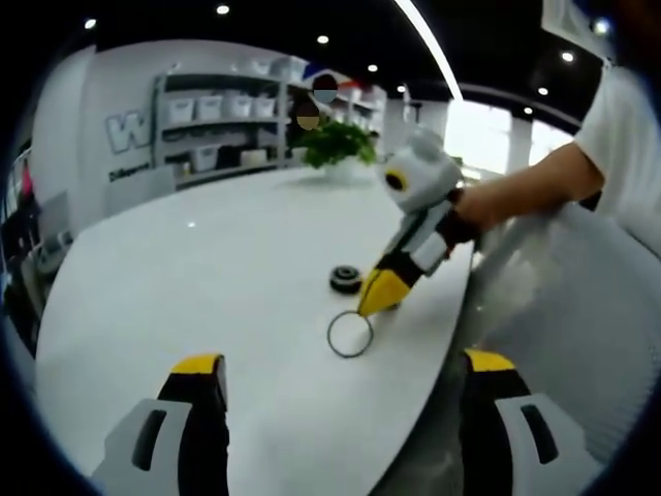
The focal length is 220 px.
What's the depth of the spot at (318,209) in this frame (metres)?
roughly 0.588 m

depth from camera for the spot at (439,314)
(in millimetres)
roughly 246 mm

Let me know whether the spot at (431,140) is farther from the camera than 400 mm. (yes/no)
no

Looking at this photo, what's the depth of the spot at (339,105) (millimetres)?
roughly 3125 mm

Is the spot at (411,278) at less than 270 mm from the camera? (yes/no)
yes

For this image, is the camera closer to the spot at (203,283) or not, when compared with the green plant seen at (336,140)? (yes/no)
yes

